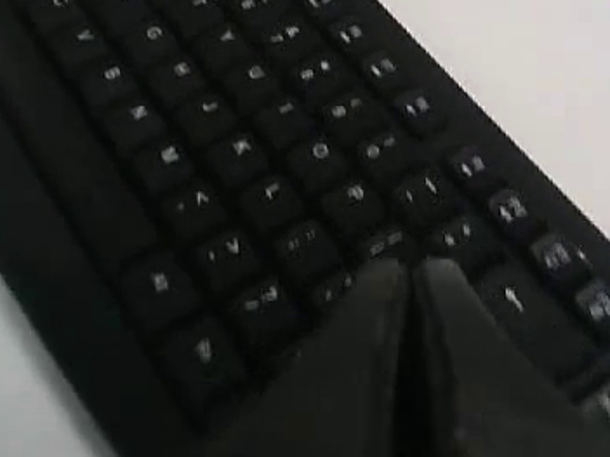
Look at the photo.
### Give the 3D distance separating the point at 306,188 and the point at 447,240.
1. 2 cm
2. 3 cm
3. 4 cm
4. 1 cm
3

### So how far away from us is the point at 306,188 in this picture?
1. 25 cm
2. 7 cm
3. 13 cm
1

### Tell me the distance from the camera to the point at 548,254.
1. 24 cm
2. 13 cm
1

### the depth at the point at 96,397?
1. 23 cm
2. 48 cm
1

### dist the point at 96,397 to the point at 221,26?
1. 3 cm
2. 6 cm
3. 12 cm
3

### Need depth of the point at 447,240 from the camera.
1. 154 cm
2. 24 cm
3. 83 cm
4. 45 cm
2

